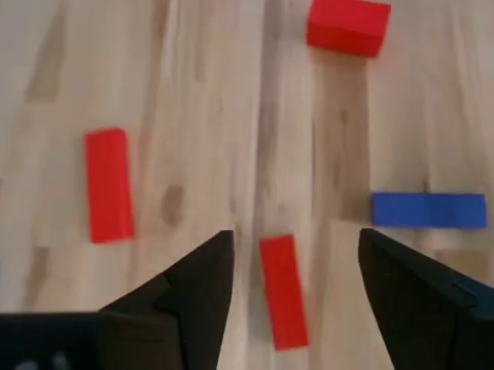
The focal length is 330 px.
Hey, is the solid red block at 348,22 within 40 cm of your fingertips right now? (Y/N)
Y
